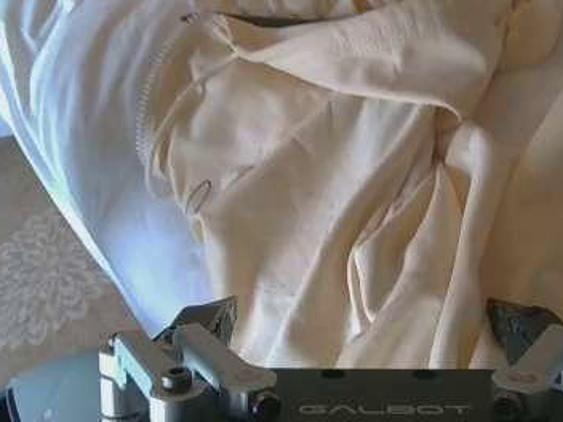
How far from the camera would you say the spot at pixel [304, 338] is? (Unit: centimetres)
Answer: 28.4
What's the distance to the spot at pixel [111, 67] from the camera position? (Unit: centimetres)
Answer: 56.8
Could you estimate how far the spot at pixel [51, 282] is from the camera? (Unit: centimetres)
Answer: 138.6
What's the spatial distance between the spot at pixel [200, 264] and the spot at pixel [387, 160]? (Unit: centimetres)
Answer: 13.6
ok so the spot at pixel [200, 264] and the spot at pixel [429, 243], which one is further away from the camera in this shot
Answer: spot at pixel [200, 264]
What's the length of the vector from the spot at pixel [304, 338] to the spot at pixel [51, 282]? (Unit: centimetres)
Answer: 121.3
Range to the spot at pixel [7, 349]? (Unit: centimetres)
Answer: 129.6
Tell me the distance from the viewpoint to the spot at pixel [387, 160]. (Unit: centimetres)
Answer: 30.0
